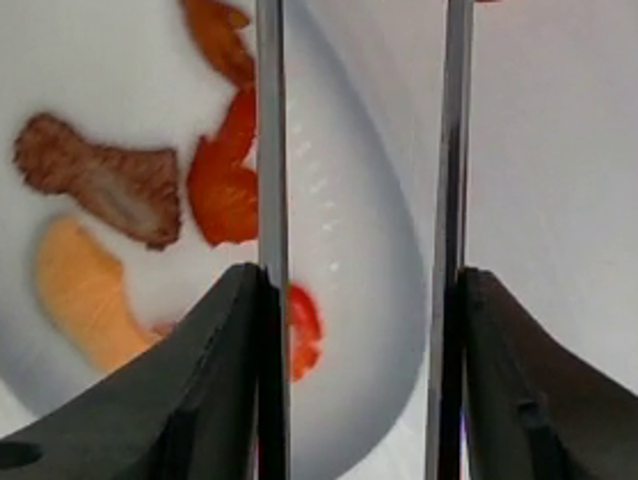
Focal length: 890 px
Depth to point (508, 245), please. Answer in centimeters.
about 43.9 centimeters

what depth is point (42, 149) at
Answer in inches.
about 15.4 inches

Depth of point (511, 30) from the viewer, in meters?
about 0.434 meters

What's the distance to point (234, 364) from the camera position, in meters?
about 0.107 meters

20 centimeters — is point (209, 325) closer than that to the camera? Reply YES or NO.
YES

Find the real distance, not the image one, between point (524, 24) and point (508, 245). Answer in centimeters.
about 11.1 centimeters

